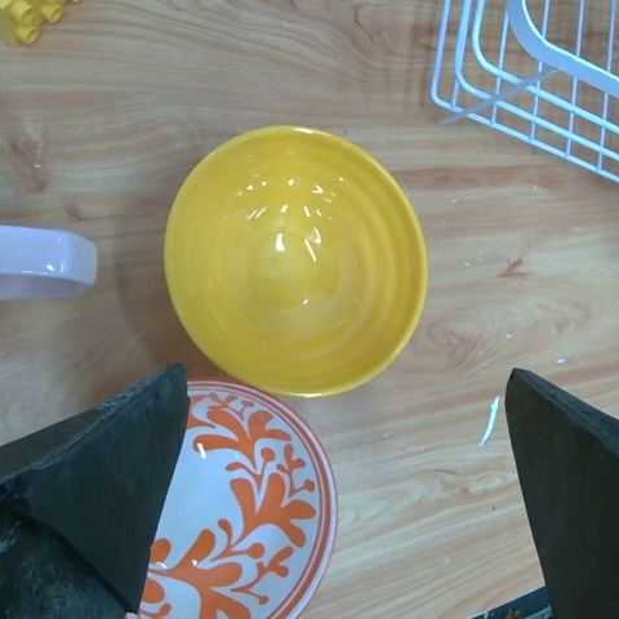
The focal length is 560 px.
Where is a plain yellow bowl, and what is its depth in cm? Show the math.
Pixel: (294, 250)
Endpoints: (296, 127), (296, 395)
Size in the image = 395 - 127 = 268 px
Real size: about 12.4 cm
Depth = focal length * real size / size in the image = 560 * 12.4 / 268 = 25.9 cm
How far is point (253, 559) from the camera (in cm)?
25.4
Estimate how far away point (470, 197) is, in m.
0.357
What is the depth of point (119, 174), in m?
0.273
